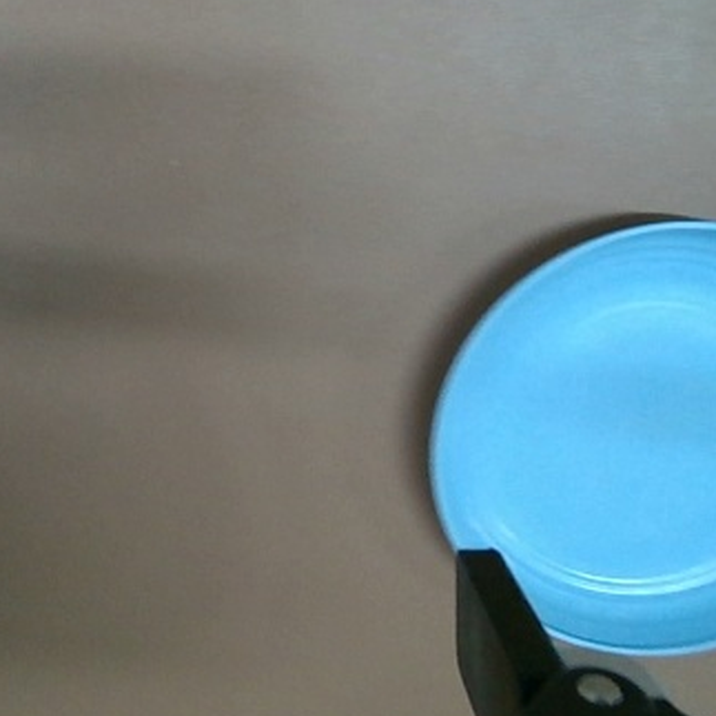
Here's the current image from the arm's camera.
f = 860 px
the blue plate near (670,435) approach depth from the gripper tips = 20.8 centimetres
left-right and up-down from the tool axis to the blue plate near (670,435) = 19.4 centimetres to the right, 4.6 centimetres down
